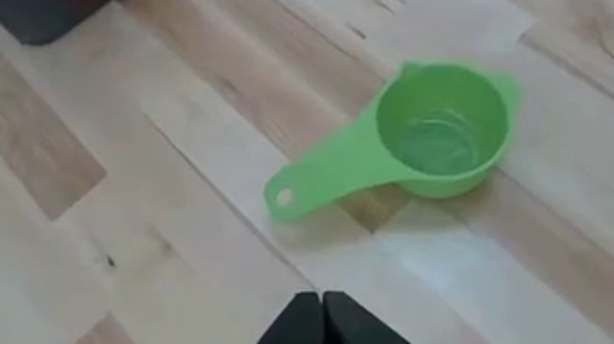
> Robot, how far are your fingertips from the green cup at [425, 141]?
It's 25.6 cm.
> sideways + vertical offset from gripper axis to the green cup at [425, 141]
It's 8.2 cm to the right and 2.5 cm down.
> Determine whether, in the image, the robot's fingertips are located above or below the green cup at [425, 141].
In the image, the robot's fingertips are below the green cup at [425, 141].
